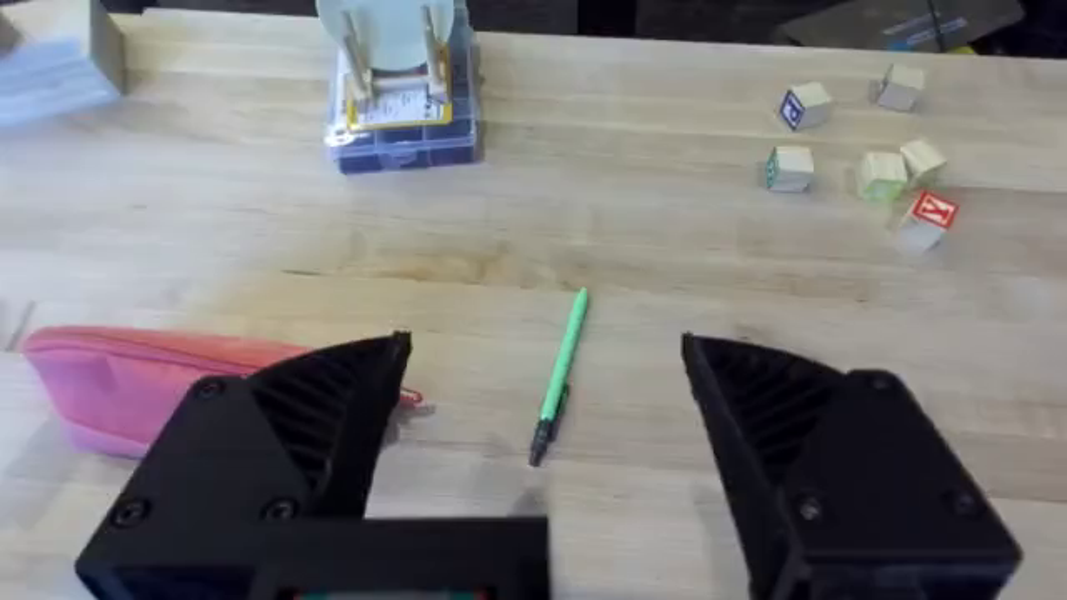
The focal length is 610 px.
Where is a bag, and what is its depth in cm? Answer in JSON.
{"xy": [152, 375], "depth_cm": 37.8}
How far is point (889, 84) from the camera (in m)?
0.580
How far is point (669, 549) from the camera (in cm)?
40.3
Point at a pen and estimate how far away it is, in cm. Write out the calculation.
Location: (559, 375)
Edges: (535, 465), (587, 293)
Size in pixels = √((587 − 535)² + (465 − 293)²) = 180 px
Real size ≈ 14.0 cm
Distance = focal length × real size ÷ size in pixels = 610 × 14.0 ÷ 180 = 47.4 cm
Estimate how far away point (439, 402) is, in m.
0.455
